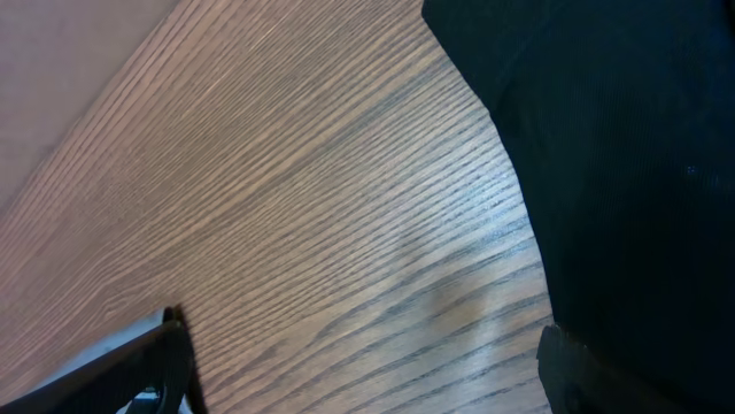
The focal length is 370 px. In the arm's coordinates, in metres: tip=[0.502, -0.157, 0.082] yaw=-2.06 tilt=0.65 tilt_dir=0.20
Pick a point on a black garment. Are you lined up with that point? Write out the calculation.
Black garment: at (601, 76)
Where the gripper would land, going straight down: (446, 289)
Error right in the image ≈ 0.063 m
Error up in the image ≈ 0.087 m
Image right, in the arm's axes = (cos(yaw), sin(yaw)) = (cos(-2.06), sin(-2.06)) = (-0.470, -0.883)
Image up, in the arm's axes = (-sin(yaw), cos(yaw)) = (0.883, -0.470)
Move = error right × image right + error up × image up = 0.063 × (-0.470, -0.883) + 0.087 × (0.883, -0.470) = (0.047, -0.097) m
New position = tip + move = (0.502, -0.157) + (0.047, -0.097) = (0.549, -0.254) m
Length of the move = √(0.047² + (-0.097)²) = 0.108 m
Lined up (within 0.02 m)? 0.108 ≥ 0.02, so no
